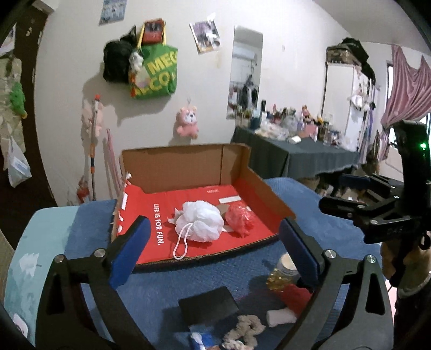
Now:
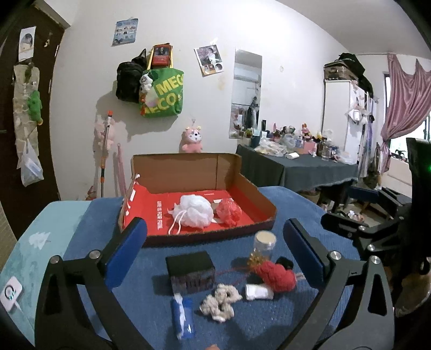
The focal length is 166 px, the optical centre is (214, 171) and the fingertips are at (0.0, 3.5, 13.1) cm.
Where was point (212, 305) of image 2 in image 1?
[235, 342]
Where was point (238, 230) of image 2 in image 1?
[254, 244]
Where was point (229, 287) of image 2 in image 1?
[251, 317]
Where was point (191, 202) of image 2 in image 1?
[197, 213]
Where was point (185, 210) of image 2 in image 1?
[191, 223]
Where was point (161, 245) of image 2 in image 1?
[166, 269]
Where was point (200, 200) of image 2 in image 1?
[208, 209]
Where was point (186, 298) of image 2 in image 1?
[205, 334]
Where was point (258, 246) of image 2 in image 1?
[279, 268]
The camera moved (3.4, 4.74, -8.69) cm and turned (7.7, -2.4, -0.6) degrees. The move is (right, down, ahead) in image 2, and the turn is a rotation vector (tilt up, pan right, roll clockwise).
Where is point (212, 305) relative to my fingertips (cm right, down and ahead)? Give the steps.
Same point in image 1: (235, 342)
Lens distortion: too large to triangulate
Estimated depth ≈ 18.2 cm
Right of the camera ≈ -0.3 cm
Down from the camera ≈ 19.2 cm
From the fingertips = (right, down, depth) − fingertips = (-0.3, 19.2, 18.2) − (0.0, 3.5, 13.1) = (-0.3, 15.7, 5.1) cm
If I closed now, would that point be between the fingertips? no
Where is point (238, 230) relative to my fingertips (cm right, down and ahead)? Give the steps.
Same point in image 1: (254, 244)
Lens distortion: too large to triangulate
Estimated depth ≈ 35.2 cm
Right of the camera ≈ 5.4 cm
Down from the camera ≈ 13.1 cm
From the fingertips = (right, down, depth) − fingertips = (5.4, 13.1, 35.2) − (0.0, 3.5, 13.1) = (5.4, 9.6, 22.1) cm
If I closed now, would that point be between the fingertips? no
